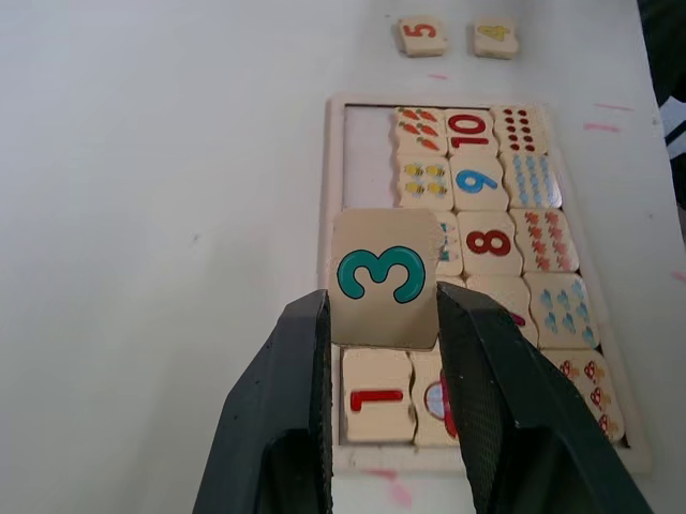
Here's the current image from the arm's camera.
Estimate how far from the lens the spot at (297,354) is.
=> About 72 millimeters from the camera.
Any idea how far the spot at (468,23) is from the spot at (466,277)?
=> Just about 201 millimeters.
does the spot at (376,65) sit further than 100 millimeters away from the lens
Write 1 for yes and 0 for no.
=> 1
depth from camera for the spot at (468,23)
=> The depth is 293 millimeters.
which is deeper the spot at (302,120) or the spot at (466,277)
=> the spot at (302,120)
Is the spot at (432,178) less than 300 millimeters out from the lens? Write 1 for yes and 0 for no.
=> 1
For this image, determine the depth of the spot at (461,111).
=> Its depth is about 248 millimeters.
